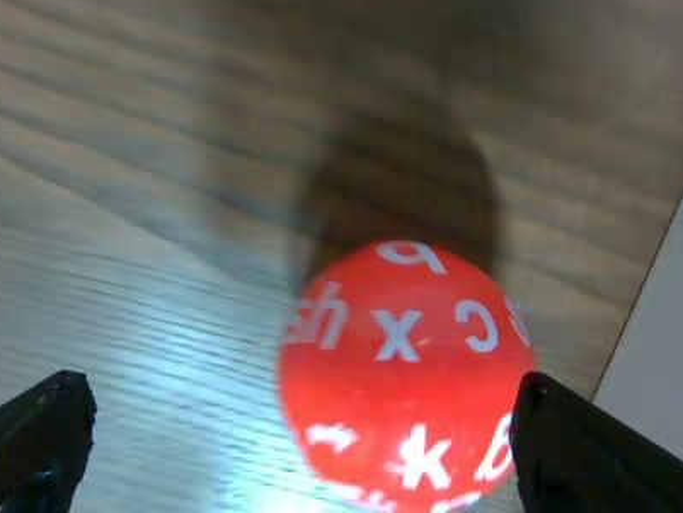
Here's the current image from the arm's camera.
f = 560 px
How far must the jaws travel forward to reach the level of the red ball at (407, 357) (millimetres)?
17 mm
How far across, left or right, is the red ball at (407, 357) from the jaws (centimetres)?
Right by 2.4 cm
